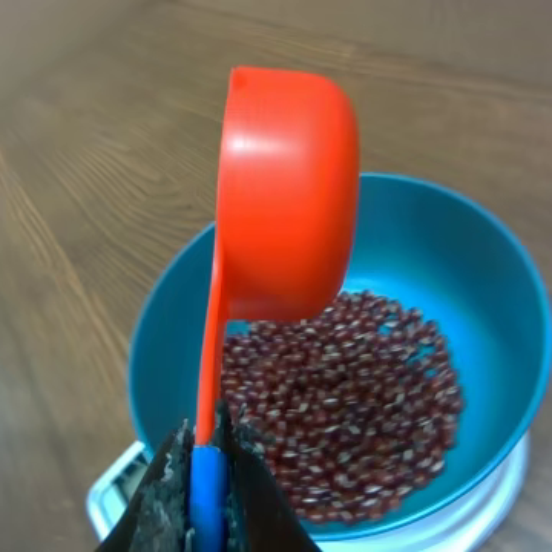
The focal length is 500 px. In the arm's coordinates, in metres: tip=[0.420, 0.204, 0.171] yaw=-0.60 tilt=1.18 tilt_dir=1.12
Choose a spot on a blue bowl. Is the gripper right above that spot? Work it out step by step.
Blue bowl: at (439, 258)
Spot straight below the gripper: (221, 456)
Gap right in the image ≈ 0.071 m
Gap up in the image ≈ 0.128 m
Image right, in the arm's axes = (cos(yaw), sin(yaw)) = (cos(-0.60), sin(-0.60)) = (0.825, -0.565)
Image up, in the arm's axes = (-sin(yaw), cos(yaw)) = (0.565, 0.825)
Move = gap right × image right + gap up × image up = 0.071 × (0.825, -0.565) + 0.128 × (0.565, 0.825) = (0.131, 0.065) m
New position = tip + move = (0.420, 0.204) + (0.131, 0.065) = (0.551, 0.269) m
Length of the move = √(0.131² + 0.065²) = 0.146 m
Lined up (within 0.02 m)? 0.146 ≥ 0.02, so no
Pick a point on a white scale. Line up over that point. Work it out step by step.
White scale: at (460, 526)
Spot straight below the gripper: (221, 456)
Gap right in the image ≈ 0.052 m
Gap up in the image ≈ 0.022 m (measured parallel to the ground, though from here the point appears below the landing spot)
Image right, in the arm's axes = (cos(yaw), sin(yaw)) = (cos(-0.60), sin(-0.60)) = (0.825, -0.565)
Image up, in the arm's axes = (-sin(yaw), cos(yaw)) = (0.565, 0.825)
Move = gap right × image right + gap up × image up = 0.052 × (0.825, -0.565) + 0.022 × (0.565, 0.825) = (0.055, -0.011) m
New position = tip + move = (0.420, 0.204) + (0.055, -0.011) = (0.475, 0.193) m
Length of the move = √(0.055² + (-0.011)²) = 0.056 m
Lined up to begin with (within 0.02 m)? 0.056 ≥ 0.02, so no
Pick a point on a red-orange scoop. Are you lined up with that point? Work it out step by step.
Red-orange scoop: at (290, 143)
Spot straight below the gripper: (221, 456)
Gap right in the image ≈ 0.024 m
Gap up in the image ≈ 0.049 m
Image right, in the arm's axes = (cos(yaw), sin(yaw)) = (cos(-0.60), sin(-0.60)) = (0.825, -0.565)
Image up, in the arm's axes = (-sin(yaw), cos(yaw)) = (0.565, 0.825)
Move = gap right × image right + gap up × image up = 0.024 × (0.825, -0.565) + 0.049 × (0.565, 0.825) = (0.047, 0.027) m
New position = tip + move = (0.420, 0.204) + (0.047, 0.027) = (0.467, 0.231) m
Length of the move = √(0.047² + 0.027²) = 0.054 m
Lined up (within 0.02 m)? 0.054 ≥ 0.02, so no
